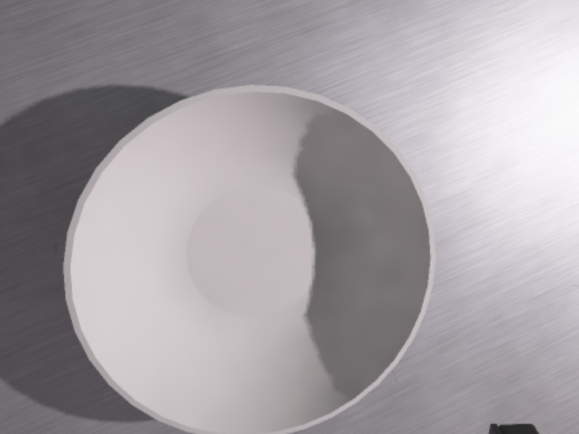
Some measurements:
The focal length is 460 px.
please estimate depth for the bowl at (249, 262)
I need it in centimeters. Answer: 27.7
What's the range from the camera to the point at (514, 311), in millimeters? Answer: 321
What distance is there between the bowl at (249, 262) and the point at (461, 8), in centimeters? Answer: 19.5
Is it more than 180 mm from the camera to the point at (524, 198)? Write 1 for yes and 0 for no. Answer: 1
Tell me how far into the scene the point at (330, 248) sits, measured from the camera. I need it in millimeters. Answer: 283
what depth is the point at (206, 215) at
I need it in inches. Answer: 10.5
